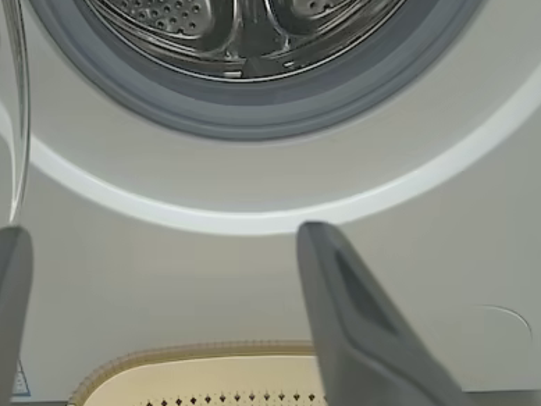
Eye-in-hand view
- viewer distance to pixel (61, 364): 24.5 inches
- distance camera to pixel (252, 349): 22.3 inches
- which nearer pixel (349, 351) or pixel (156, 366): Pixel (349, 351)
- depth to pixel (74, 188): 20.4 inches
- pixel (216, 192) camera range: 21.7 inches
- pixel (538, 156) z distance from camera: 21.5 inches
- pixel (61, 364)–pixel (74, 188) distance: 7.8 inches
